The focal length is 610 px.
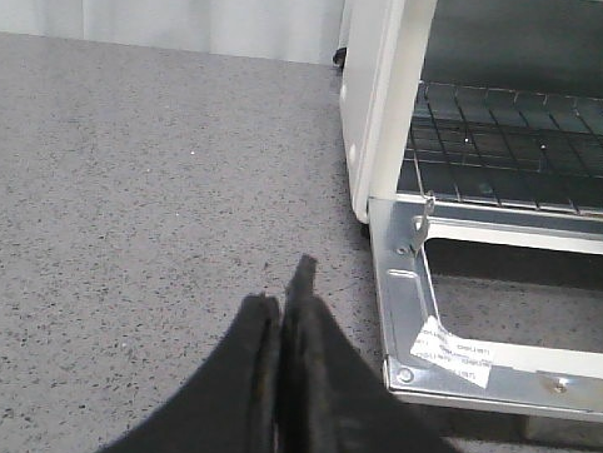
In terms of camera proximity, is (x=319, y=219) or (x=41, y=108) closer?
(x=319, y=219)

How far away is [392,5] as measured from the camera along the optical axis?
339 mm

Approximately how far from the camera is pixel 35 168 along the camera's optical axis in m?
0.486

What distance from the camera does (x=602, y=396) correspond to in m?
0.298

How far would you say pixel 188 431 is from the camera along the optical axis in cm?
7.2

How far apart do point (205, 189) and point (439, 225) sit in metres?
0.189

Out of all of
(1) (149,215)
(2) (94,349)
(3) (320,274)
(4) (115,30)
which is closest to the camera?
(2) (94,349)

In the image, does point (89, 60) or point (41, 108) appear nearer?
point (41, 108)

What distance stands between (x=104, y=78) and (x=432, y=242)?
40.7cm

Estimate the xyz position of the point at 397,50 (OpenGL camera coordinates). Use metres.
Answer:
(0.056, 0.102, -0.354)

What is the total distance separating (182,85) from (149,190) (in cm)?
22.3

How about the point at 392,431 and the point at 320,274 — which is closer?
the point at 392,431

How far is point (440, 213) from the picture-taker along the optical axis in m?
0.406

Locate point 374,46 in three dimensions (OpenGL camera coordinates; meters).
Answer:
(0.046, 0.113, -0.383)

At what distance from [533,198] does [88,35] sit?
560mm

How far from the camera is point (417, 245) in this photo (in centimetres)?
37.4

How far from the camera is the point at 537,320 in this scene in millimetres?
390

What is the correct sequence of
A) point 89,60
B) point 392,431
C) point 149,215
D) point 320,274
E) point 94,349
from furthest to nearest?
point 89,60 → point 149,215 → point 320,274 → point 94,349 → point 392,431

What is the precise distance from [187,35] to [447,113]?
0.357 metres

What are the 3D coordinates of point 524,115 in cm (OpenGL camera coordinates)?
(20.7, 10.3, -57.1)

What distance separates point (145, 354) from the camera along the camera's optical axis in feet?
1.099

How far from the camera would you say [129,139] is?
1.783ft

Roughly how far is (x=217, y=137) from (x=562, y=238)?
310 millimetres
